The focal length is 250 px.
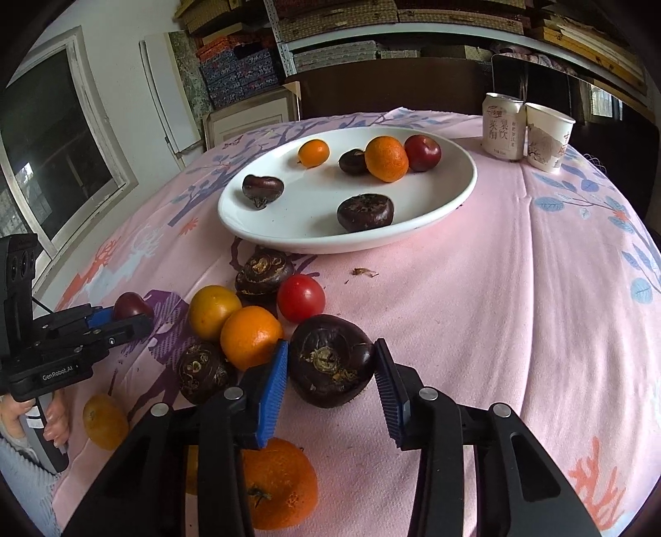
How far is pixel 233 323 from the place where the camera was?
12.8 centimetres

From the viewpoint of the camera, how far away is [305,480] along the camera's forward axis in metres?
0.074

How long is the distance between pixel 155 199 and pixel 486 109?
58.6 cm

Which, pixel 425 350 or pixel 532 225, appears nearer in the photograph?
pixel 425 350

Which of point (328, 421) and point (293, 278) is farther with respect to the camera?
point (293, 278)

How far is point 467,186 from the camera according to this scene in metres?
0.164

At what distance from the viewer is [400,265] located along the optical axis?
173 millimetres

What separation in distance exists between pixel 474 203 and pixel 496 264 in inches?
3.14

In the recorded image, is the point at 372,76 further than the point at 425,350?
Yes

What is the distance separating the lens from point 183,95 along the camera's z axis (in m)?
0.991

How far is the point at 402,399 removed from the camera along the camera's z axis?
0.239 ft

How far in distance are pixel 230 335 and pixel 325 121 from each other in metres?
0.505

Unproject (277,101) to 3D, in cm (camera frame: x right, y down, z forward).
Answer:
(-26.1, -86.1, 97.7)

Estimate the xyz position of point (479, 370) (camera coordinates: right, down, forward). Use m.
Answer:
(0.076, 0.046, 0.111)

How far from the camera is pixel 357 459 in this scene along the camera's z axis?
9.7 centimetres

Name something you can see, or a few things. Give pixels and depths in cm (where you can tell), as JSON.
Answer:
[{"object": "pink bench", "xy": [516, 289], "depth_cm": 13.6}, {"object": "white plate", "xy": [438, 214], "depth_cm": 14.7}, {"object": "orange", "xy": [250, 336], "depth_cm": 12.3}, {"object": "dark water chestnut", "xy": [330, 359]}]

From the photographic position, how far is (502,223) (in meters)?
0.178

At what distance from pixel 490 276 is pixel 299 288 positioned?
12.5cm
